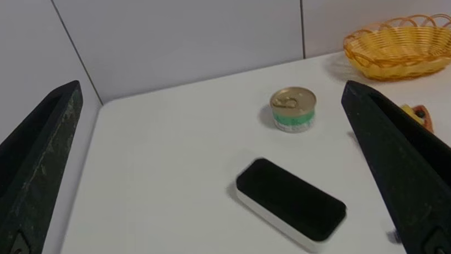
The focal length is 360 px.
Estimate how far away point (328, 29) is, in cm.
62.8
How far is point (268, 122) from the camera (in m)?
0.542
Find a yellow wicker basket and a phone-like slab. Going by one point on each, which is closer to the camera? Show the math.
Yellow wicker basket: at (409, 45), depth ≈ 56.0 cm
Phone-like slab: at (290, 204), depth ≈ 39.3 cm
Depths: 39.3 < 56.0
Closer: phone-like slab
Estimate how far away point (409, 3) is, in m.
0.598
